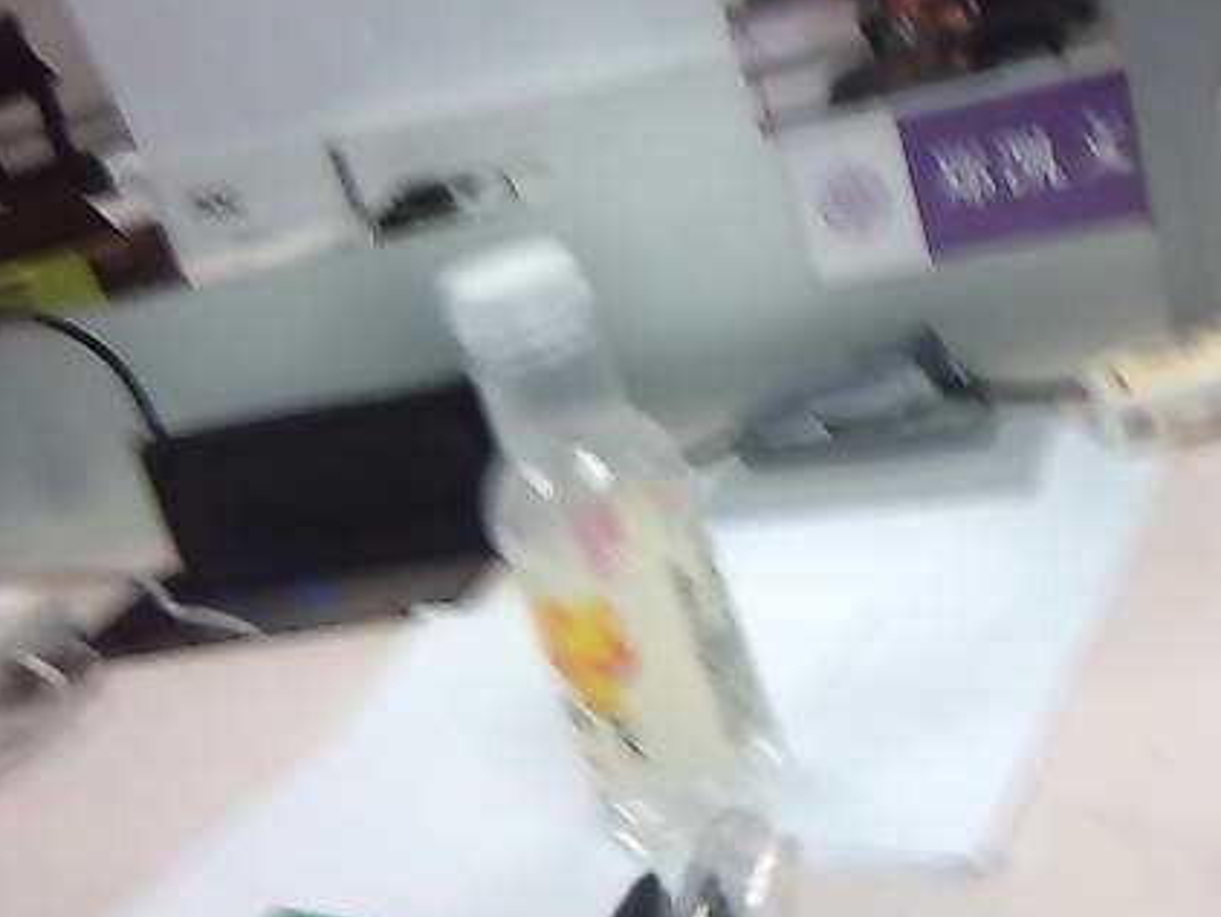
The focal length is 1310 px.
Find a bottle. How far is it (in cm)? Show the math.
Position in the image: (591, 501)
Edges: (522, 583), (699, 511)
Size in the image = √((699 - 522)² + (583 - 511)²) = 191 px
True size ≈ 5.8 cm
Distance = focal length × true size / size in the image = 1310 × 5.8 / 191 = 39.8 cm
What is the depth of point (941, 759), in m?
0.439
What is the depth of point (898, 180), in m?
0.663
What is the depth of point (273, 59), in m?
0.926
